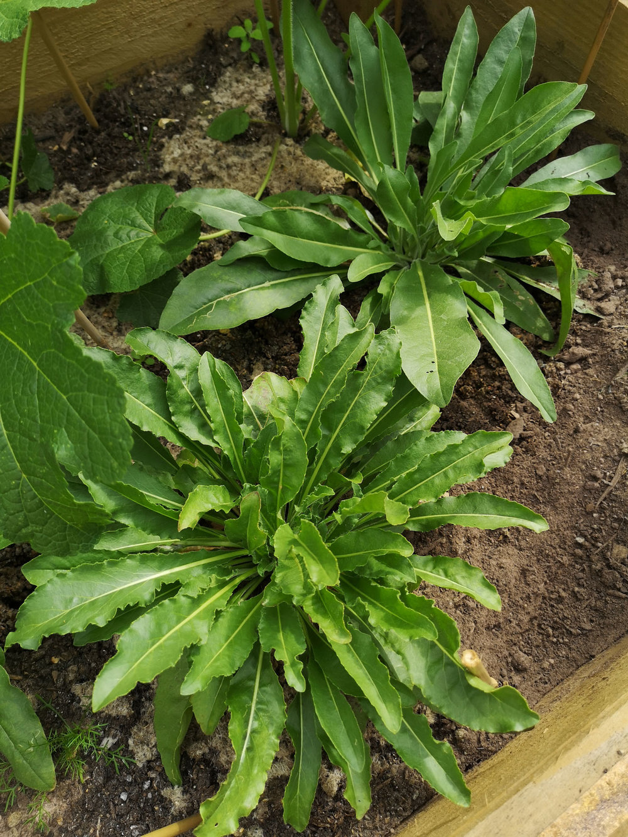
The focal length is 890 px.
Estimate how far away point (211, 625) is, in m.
0.637
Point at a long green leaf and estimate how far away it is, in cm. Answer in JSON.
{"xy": [104, 592], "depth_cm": 62.4}
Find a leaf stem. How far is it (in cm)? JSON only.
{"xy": [19, 120], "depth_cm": 70.4}
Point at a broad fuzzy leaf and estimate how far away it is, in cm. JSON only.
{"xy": [236, 294], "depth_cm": 79.0}
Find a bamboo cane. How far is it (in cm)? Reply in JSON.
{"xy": [64, 68], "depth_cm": 83.1}
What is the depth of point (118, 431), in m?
0.511
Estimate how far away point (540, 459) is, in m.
0.781
